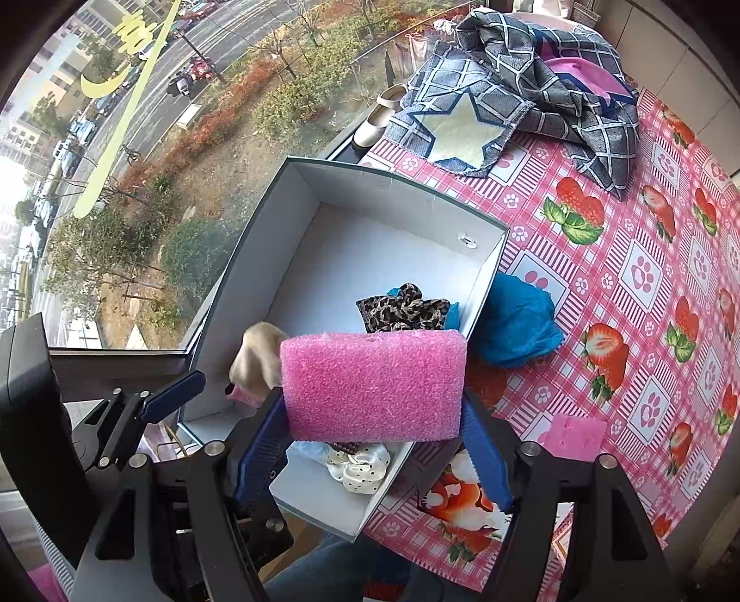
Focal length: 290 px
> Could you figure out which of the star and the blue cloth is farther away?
Of the star and the blue cloth, the one farther from the camera is the star.
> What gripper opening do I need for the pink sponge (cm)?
To fit around the pink sponge, the fingers should spread 4.1 cm.
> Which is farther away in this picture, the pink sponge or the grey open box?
Of the two, the pink sponge and the grey open box, the farther is the grey open box.
